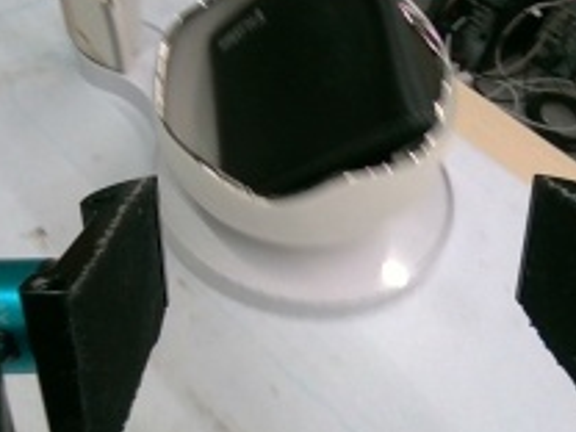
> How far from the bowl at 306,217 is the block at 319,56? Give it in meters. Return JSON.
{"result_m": 0.065}
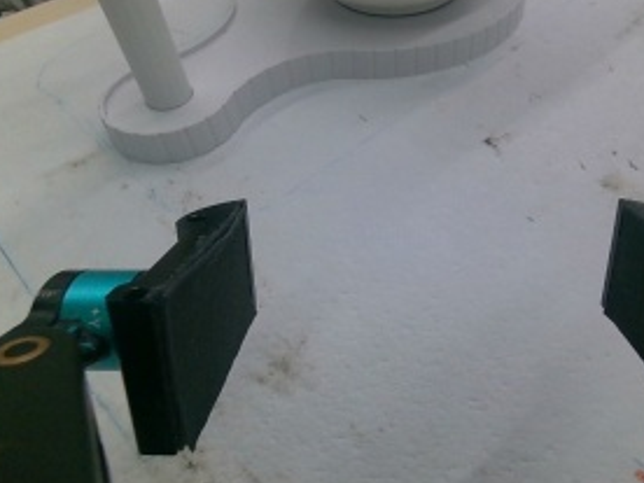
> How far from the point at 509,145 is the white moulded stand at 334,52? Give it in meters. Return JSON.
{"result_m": 0.095}
